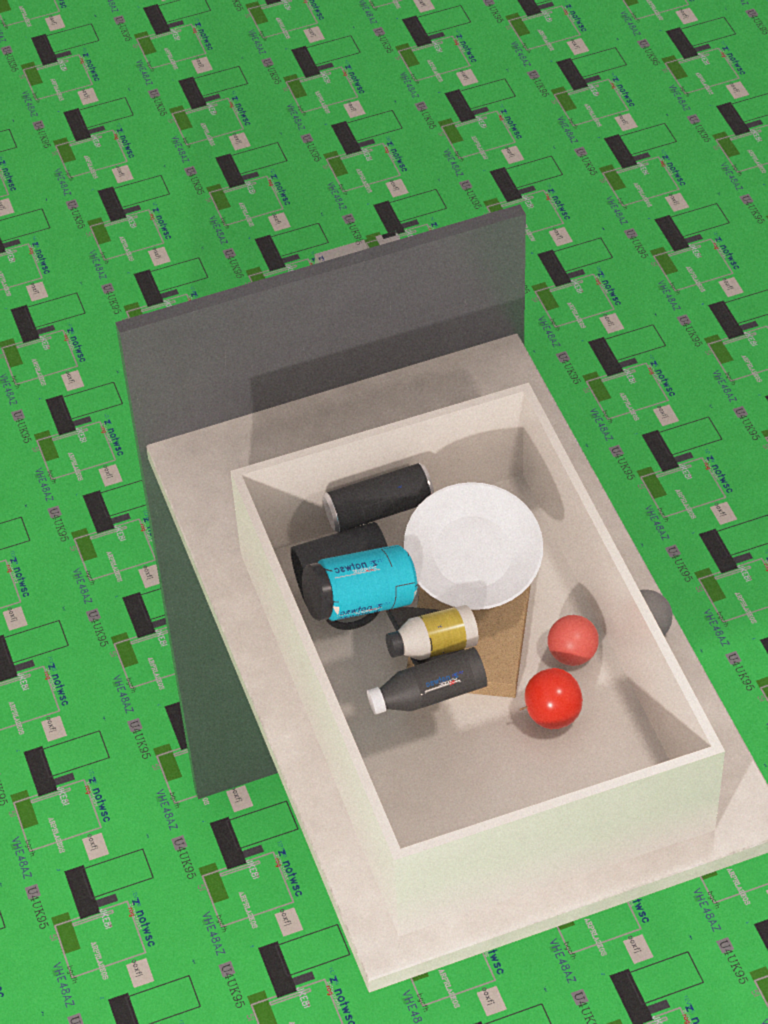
If I'm looking through this camera, how far away is the bottle at (430, 682)? Answer in metres. Answer in JSON.
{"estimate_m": 3.04}
does pixel (613, 482) exceed 7 meters in distance from the camera
Answer in JSON.
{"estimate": false}
How far into the scene is the plate at (474, 545), counting from the camera? Answer in metres. Answer in JSON.
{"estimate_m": 3.19}
Tell me the distance from the viewpoint to pixel (128, 262). Answer in metres. Answer in JSON.
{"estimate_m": 4.92}
Work out how far the ball at (573, 640) is from the camera's viewpoint. Answer in metres. Answer in JSON.
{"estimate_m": 3.18}
What depth does the camera see pixel (269, 474) at? Answer in metres. Answer in JSON.
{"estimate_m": 3.24}
Of pixel (196, 834) and pixel (421, 920), which one is farther from the camera? Answer in JSON.
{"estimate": "pixel (196, 834)"}
What distance is pixel (312, 625) from the camera at? Answer in metres. Answer in JSON.
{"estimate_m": 3.28}
